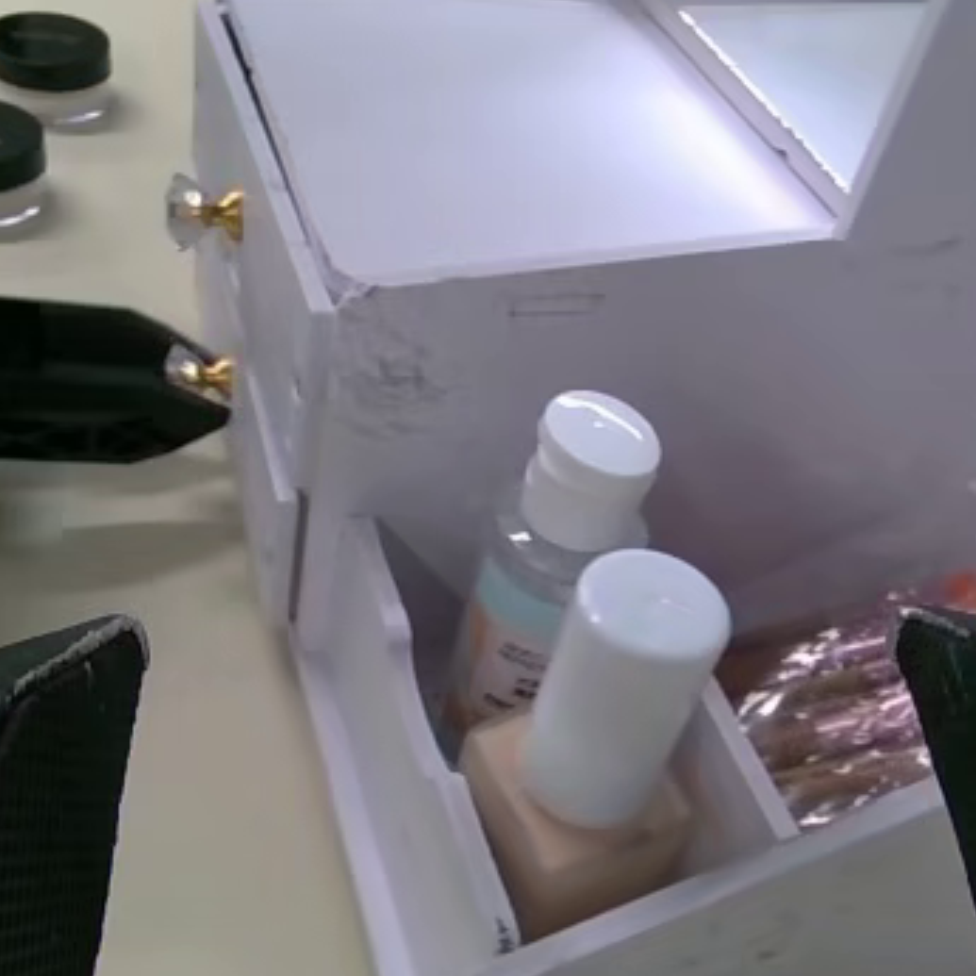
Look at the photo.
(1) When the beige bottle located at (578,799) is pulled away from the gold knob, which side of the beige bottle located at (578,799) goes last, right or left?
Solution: left
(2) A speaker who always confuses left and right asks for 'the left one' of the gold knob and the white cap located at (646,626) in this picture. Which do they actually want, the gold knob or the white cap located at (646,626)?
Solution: the white cap
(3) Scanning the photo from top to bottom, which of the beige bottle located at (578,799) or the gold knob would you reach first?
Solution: the gold knob
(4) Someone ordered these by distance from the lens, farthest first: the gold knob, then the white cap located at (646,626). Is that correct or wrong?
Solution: correct
